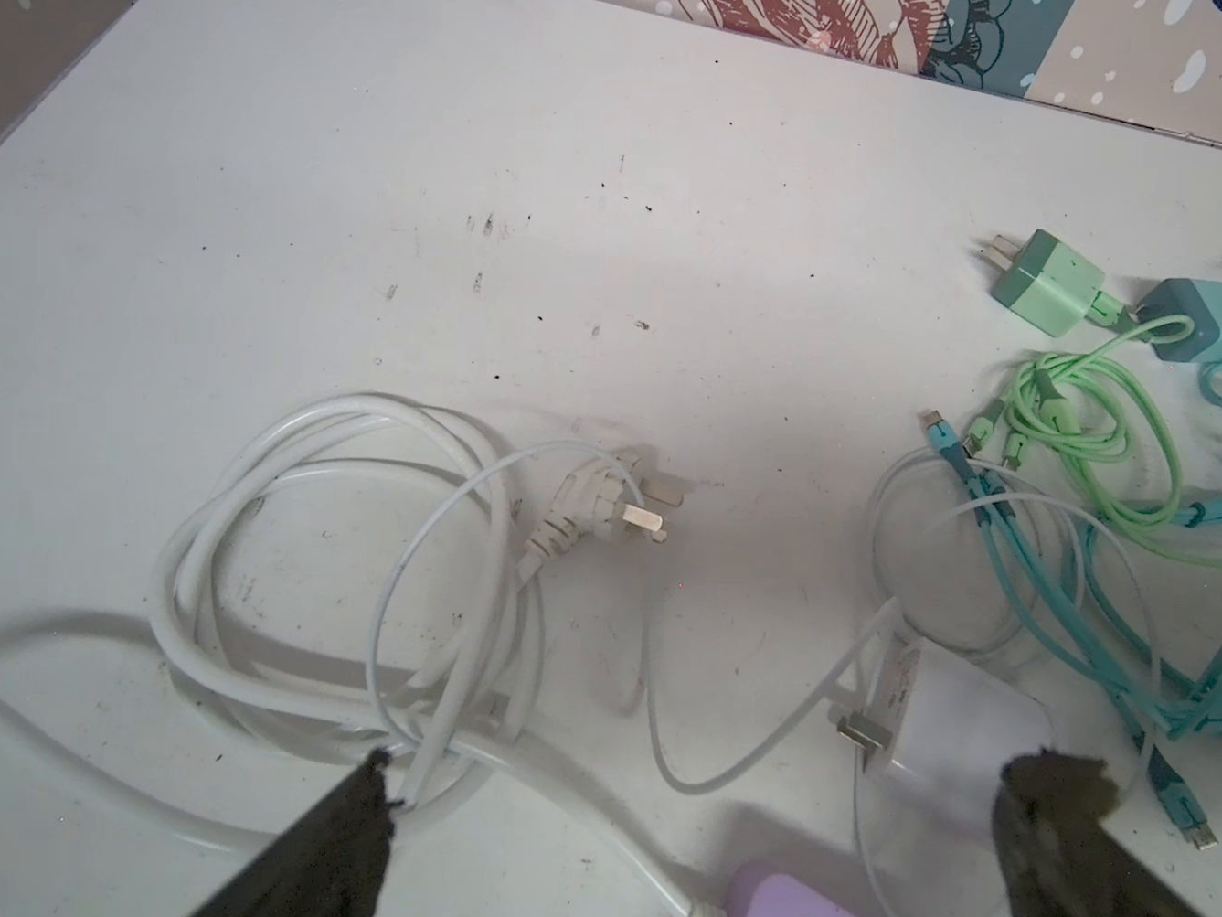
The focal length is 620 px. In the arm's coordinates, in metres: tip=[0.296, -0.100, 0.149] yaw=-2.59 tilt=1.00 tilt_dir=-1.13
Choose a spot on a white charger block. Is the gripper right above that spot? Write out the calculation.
White charger block: at (961, 721)
Spot straight below the gripper: (615, 810)
Error right in the image ≈ 0.120 m
Error up in the image ≈ 0.024 m
Image right, in the arm's axes = (cos(yaw), sin(yaw)) = (cos(-2.59), sin(-2.59)) = (-0.852, -0.524)
Image up, in the arm's axes = (-sin(yaw), cos(yaw)) = (0.524, -0.852)
Move = error right × image right + error up × image up = 0.120 × (-0.852, -0.524) + 0.024 × (0.524, -0.852) = (-0.090, -0.083) m
Target = tip + move = (0.296, -0.100) + (-0.090, -0.083) = (0.206, -0.183) m
Distance to move = √((-0.090)² + (-0.083)²) = 0.122 m
Lined up (within 0.02 m)? 0.122 ≥ 0.02, so no
